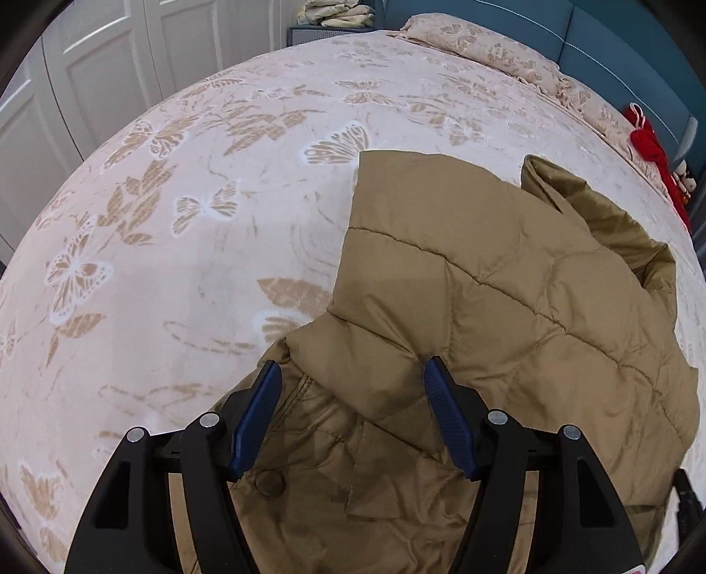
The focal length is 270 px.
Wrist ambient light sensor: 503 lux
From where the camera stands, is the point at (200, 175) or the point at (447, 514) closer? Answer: The point at (447, 514), I think.
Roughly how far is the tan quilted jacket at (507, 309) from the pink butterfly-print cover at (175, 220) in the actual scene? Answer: About 9.4 inches, straight-line.
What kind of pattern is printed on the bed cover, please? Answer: Butterflies and leaves
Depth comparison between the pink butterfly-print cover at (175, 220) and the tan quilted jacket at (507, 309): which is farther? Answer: The pink butterfly-print cover is further.
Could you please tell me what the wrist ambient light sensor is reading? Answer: 503 lux
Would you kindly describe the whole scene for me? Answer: A tan quilted garment lies partly folded on a pale bed, with two black gripper fingers with blue pads in front of it. A blue headboard and a patterned pillow are at the far side of the bed, and white panelled doors stand to the left. A red item rests near the headboard on the right.
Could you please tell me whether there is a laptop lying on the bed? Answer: No, there isn't.
